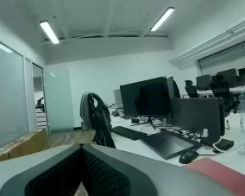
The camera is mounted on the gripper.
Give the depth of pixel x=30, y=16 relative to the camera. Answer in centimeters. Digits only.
267.4
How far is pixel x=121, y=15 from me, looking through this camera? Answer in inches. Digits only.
140.9
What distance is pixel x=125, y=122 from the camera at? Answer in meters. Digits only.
1.688
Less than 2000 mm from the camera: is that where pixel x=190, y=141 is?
Yes
